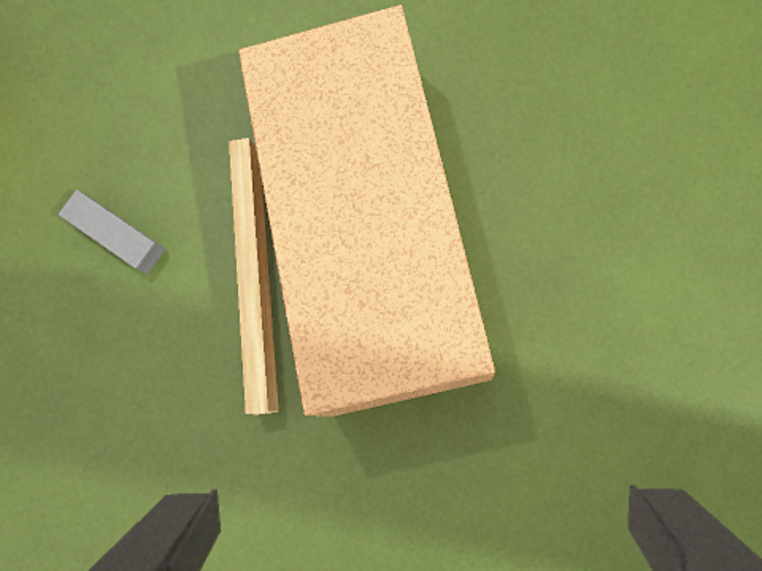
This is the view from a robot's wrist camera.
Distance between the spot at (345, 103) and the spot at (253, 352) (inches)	5.3
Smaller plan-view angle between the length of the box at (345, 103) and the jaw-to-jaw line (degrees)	78
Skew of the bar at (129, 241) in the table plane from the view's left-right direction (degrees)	34
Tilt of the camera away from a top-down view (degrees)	15
